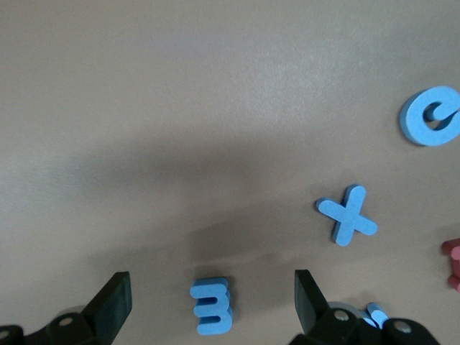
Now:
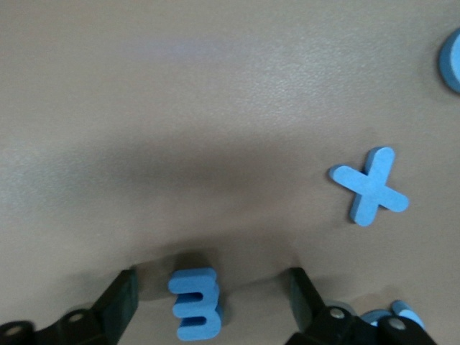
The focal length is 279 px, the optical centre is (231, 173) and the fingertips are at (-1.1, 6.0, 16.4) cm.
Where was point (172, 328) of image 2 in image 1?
[193, 325]
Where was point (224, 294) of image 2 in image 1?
[234, 298]
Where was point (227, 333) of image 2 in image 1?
[236, 328]
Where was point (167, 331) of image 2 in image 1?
[189, 327]
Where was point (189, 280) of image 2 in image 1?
[206, 288]
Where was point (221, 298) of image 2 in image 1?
[231, 301]
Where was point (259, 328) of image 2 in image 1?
[262, 324]
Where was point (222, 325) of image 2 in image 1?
[232, 323]
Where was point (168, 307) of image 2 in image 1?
[189, 309]
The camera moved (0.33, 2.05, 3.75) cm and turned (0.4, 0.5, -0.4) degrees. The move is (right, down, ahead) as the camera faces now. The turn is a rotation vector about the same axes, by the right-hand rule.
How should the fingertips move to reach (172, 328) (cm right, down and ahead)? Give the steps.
Match in image 1: (193, 325)
Lens distortion: small
With the camera's turn undone = (193, 325) rotated by (-0.4, -0.5, 0.4) degrees = (189, 327)
Parallax in x = 189 - 172 = 17 px
Pixels from centre = 189 - 231 = -42 px
Depth = (focal length × move right - pixels from centre × move ahead) / parallax = (279 × 0.33 - (-42) × 3.75) / 17 = (92.07 - (-157.5)) / 17 = 249.57 / 17 = 14.7 cm
Right of the camera = (x - centre x) × depth / focal length = (172 - 231) × 14.7 / 279 = -3.1 cm
Down from the camera = (y - centre y) × depth / focal length = (328 - 173) × 14.7 / 279 = 8.2 cm
From the fingertips = (right, down, depth) - fingertips = (-3.1, 8.2, 14.7) - (-1.1, 6.0, 16.4) = (-2.0, 2.2, -1.7) cm
Between the fingers? no
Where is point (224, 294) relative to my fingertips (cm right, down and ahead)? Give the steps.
Match in image 1: (234, 298)
Lens distortion: small
With the camera's turn undone = (234, 298) rotated by (-0.4, -0.5, 0.4) degrees = (231, 300)
Parallax in x = 231 - 224 = 7 px, too small to triangulate
Depth ≈ 14.5 cm
Right of the camera = (x - centre x) × depth / focal length = (224 - 231) × 14.5 / 279 = -0.4 cm
Down from the camera = (y - centre y) × depth / focal length = (294 - 173) × 14.5 / 279 = 6.3 cm
From the fingertips = (right, down, depth) - fingertips = (-0.4, 6.3, 14.5) - (-1.1, 6.0, 16.4) = (0.7, 0.3, -1.9) cm
Between the fingers? yes
